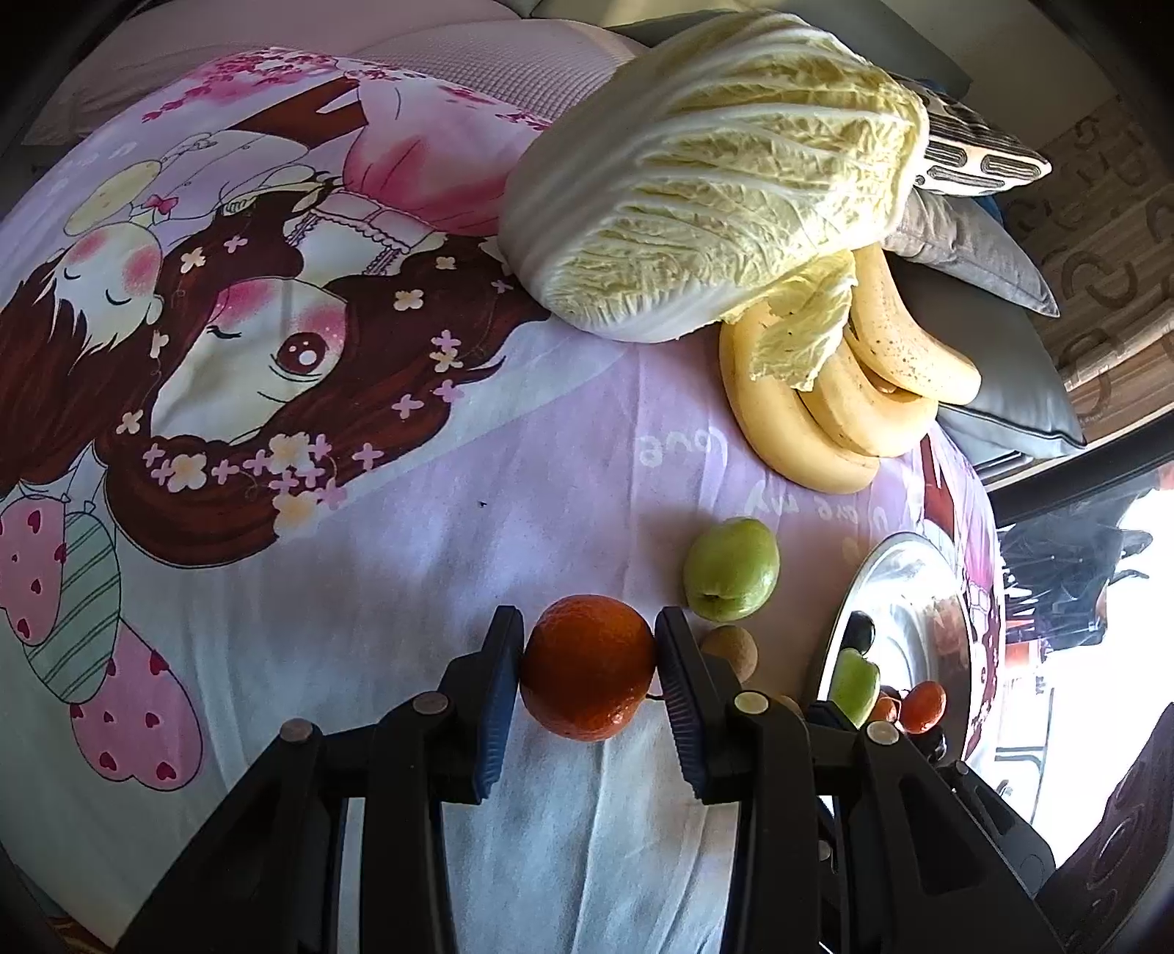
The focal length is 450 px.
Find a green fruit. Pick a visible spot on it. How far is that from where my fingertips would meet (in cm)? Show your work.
Where the fingertips would meet: pixel (584, 622), depth: about 13.1 cm
Green fruit: pixel (731, 564), depth: about 15.9 cm
Ahead = object depth - fingertip depth = 15.9 - 13.1 = 2.8 cm
Right of the fingertips: about 5.5 cm
Down from the fingertips: about -1.3 cm
Straight-line distance = sqrt(ahead^2 + right^2 + down^2) = sqrt(2.8^2 + 5.5^2 + (-1.3)^2) = 6.3 cm
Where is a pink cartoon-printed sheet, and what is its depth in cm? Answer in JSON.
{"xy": [295, 428], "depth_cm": 13.2}
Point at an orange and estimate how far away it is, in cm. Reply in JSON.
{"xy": [588, 660], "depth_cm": 10.4}
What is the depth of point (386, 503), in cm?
13.9
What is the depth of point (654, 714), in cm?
15.9
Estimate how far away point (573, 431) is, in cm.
17.5
